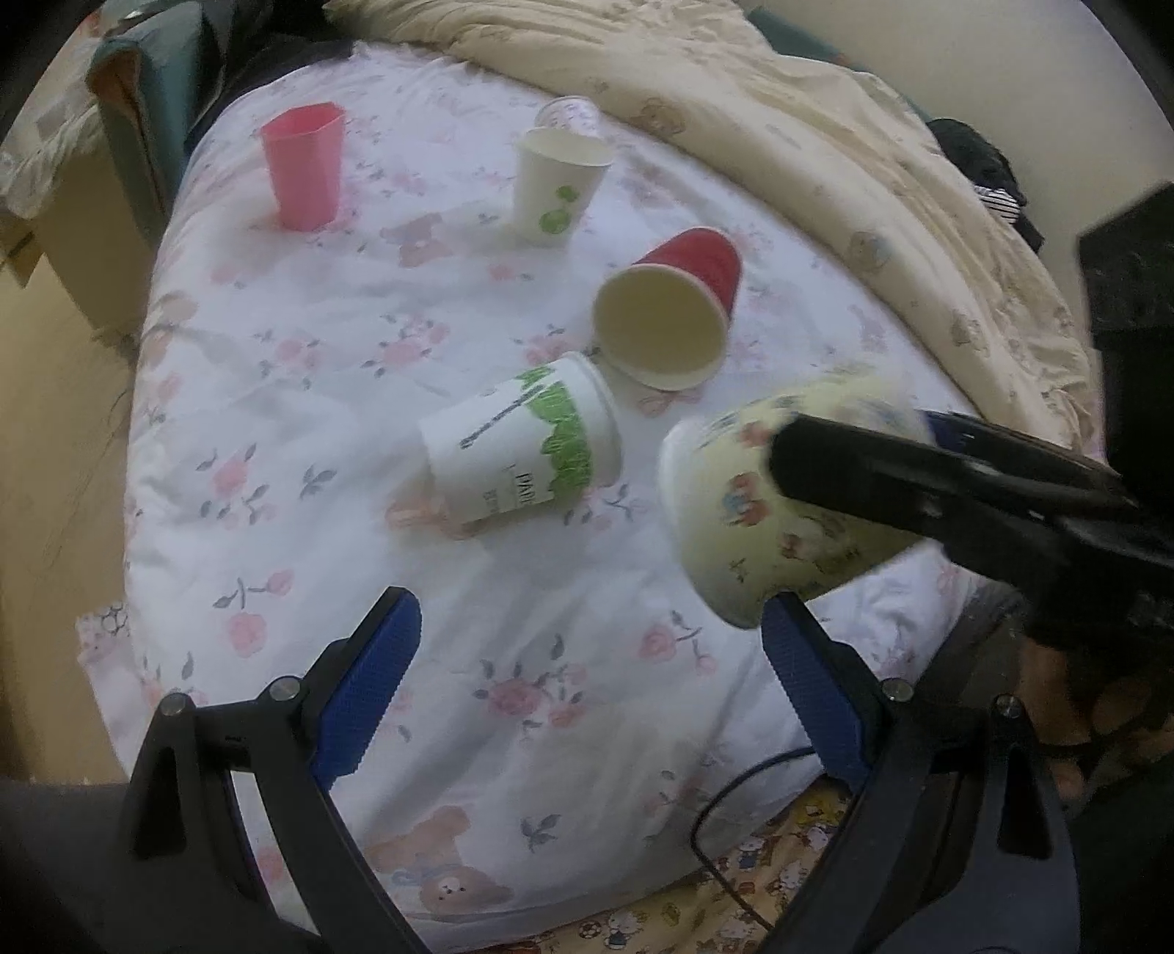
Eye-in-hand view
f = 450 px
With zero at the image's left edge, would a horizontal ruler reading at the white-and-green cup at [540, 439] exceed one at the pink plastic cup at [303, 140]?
yes

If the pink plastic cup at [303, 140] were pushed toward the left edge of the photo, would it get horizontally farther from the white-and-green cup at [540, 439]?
yes

